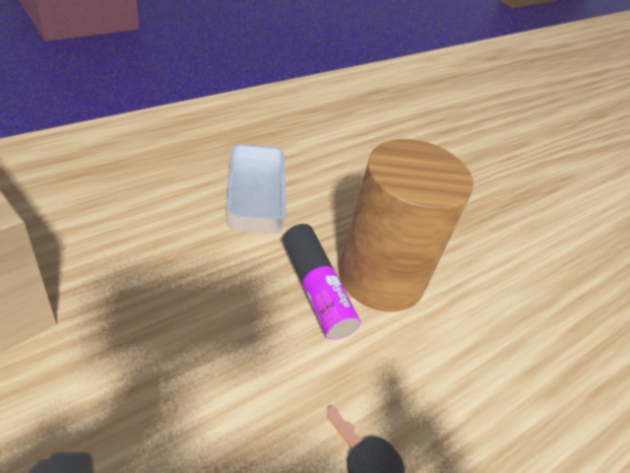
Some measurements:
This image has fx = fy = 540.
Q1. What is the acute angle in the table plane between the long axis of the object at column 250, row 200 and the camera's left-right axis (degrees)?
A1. 87

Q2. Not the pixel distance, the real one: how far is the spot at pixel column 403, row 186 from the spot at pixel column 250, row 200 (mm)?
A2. 117

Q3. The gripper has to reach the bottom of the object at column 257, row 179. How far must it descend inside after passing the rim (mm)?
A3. 10

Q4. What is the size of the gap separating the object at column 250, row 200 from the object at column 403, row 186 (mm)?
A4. 39

